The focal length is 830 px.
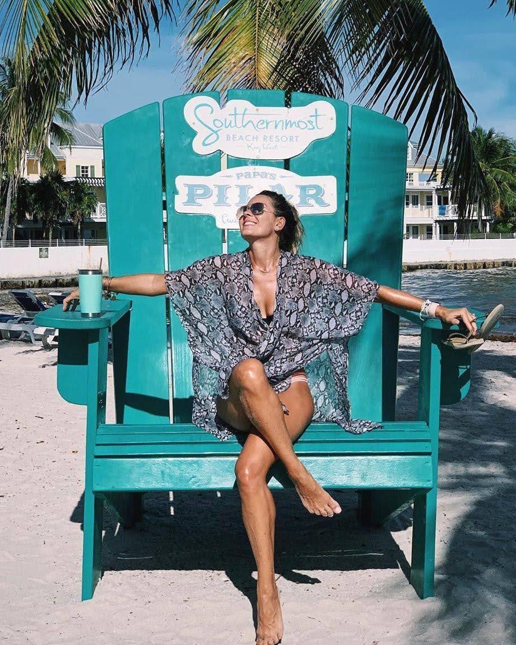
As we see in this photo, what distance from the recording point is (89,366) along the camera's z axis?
8.91 feet

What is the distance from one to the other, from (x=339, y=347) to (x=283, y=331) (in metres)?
0.24

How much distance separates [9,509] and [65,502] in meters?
0.25

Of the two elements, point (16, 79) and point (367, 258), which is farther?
point (16, 79)

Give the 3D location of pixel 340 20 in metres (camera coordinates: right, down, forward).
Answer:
(0.60, -2.20, 6.07)

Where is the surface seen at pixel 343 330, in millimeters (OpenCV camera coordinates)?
(304, 28, 2948)

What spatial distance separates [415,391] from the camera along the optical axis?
7032 mm

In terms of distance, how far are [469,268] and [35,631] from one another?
4382 cm

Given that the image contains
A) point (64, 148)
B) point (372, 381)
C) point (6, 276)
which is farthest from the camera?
point (64, 148)

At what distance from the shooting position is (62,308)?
113 inches

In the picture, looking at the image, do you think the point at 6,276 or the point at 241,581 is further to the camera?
the point at 6,276

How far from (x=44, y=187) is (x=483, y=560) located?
39.9 m

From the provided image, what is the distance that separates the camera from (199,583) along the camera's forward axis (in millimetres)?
2963

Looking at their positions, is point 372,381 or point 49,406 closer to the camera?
point 372,381

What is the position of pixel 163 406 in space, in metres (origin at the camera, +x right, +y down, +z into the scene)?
(-0.40, 0.36, 3.55)

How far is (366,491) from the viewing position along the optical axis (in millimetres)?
3526

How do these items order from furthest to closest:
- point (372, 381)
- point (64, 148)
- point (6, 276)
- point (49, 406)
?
point (64, 148) → point (6, 276) → point (49, 406) → point (372, 381)

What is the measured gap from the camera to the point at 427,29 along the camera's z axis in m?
6.75

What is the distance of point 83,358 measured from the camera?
280 centimetres

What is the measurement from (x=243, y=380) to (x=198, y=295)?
1.74 feet

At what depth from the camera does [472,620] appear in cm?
259

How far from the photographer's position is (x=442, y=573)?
2990 millimetres

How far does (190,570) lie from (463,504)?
1361mm
